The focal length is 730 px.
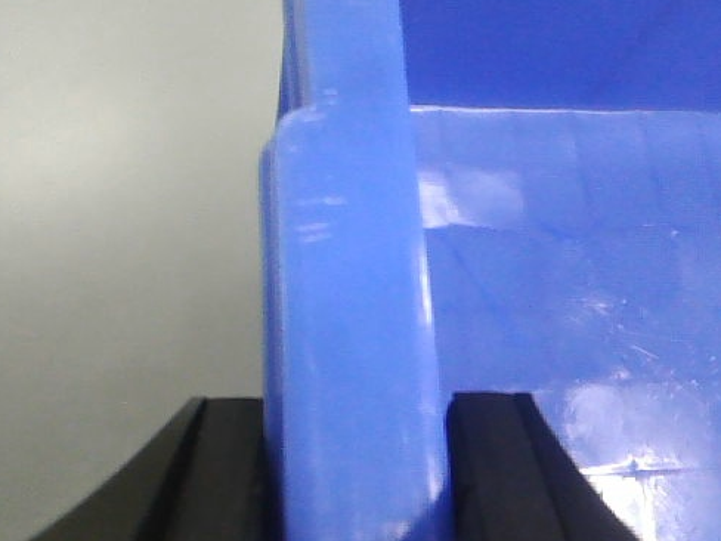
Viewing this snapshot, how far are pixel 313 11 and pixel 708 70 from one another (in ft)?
0.848

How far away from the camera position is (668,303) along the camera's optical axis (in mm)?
307

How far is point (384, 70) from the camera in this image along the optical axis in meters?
0.095

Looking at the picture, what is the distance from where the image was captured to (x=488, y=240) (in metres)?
0.305

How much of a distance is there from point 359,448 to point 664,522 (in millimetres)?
241

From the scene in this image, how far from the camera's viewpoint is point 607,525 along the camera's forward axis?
0.264ft

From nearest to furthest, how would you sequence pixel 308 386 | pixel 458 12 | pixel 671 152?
pixel 308 386 → pixel 458 12 → pixel 671 152

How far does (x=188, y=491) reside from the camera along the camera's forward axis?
8.7 centimetres

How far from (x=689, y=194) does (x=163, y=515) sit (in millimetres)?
297

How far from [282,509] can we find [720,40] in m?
0.276

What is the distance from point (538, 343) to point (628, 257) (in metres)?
0.056

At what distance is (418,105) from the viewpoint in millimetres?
317

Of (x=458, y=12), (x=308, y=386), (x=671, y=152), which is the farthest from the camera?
(x=671, y=152)

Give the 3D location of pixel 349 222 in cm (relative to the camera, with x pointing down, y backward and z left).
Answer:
(-0.6, -8.7, 0.1)

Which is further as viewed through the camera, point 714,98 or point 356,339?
point 714,98

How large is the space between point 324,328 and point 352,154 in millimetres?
22

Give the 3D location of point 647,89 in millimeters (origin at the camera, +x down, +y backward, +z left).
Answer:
(-77, -312, -122)

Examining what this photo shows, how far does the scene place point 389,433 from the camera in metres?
0.082

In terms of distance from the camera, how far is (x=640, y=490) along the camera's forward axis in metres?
0.284

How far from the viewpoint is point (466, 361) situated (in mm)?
287

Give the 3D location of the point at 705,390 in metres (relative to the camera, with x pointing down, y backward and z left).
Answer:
(0.047, -0.298, -0.137)

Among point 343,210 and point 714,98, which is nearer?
point 343,210

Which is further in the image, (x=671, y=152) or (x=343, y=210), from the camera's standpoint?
(x=671, y=152)
